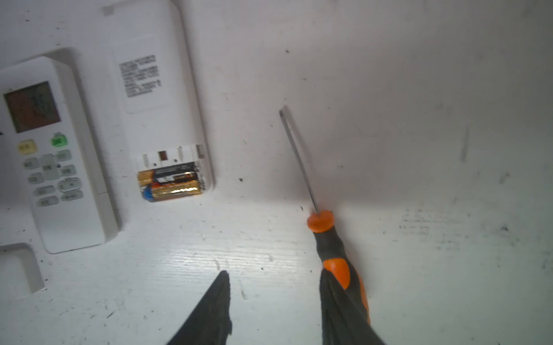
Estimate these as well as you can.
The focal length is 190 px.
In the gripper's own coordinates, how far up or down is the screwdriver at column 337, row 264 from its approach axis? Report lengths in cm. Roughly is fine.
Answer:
2 cm down.
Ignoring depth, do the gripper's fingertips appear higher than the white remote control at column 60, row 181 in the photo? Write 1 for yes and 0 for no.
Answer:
0.
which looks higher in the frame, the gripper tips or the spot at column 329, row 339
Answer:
The gripper tips.
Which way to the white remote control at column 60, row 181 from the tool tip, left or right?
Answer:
Left.
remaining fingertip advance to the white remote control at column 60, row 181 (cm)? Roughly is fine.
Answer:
6 cm.
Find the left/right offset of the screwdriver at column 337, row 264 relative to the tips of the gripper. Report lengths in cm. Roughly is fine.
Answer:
4 cm right.
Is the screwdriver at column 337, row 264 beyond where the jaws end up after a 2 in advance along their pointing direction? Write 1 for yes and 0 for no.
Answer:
0
